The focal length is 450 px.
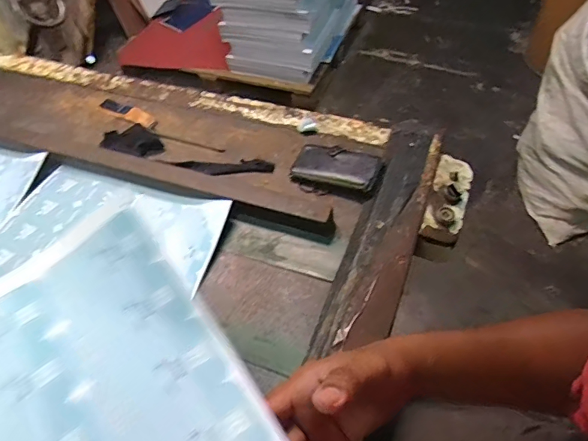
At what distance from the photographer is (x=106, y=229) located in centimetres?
37.0

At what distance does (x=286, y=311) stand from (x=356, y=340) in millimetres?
118

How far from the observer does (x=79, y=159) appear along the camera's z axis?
33.81 inches

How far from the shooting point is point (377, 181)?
0.743 meters

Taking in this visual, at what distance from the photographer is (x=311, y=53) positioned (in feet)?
6.317

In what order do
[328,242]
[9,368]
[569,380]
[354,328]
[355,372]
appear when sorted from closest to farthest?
1. [355,372]
2. [9,368]
3. [569,380]
4. [354,328]
5. [328,242]

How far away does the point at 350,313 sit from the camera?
62.7cm

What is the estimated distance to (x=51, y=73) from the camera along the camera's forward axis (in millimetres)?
1084

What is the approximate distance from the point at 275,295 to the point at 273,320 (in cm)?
3.7

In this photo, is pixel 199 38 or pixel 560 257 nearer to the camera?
pixel 560 257

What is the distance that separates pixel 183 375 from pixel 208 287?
375 millimetres

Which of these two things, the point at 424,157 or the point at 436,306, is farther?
the point at 436,306

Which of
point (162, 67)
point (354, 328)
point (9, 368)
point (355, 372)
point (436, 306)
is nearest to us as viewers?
point (355, 372)

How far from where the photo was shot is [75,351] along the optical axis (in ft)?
1.104

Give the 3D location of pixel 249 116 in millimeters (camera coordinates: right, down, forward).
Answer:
(-92, -217, 923)

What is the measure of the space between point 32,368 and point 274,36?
1.819 metres

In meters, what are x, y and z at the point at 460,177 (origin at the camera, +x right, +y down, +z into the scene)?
(0.288, -0.076, 0.763)

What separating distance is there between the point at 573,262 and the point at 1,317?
5.393ft

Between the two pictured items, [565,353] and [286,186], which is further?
[286,186]

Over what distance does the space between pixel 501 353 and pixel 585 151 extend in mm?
1238

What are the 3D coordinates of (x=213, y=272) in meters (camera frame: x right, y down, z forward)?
(-0.125, 0.081, 0.705)

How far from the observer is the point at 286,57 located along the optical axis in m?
1.953

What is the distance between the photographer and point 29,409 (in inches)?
12.53
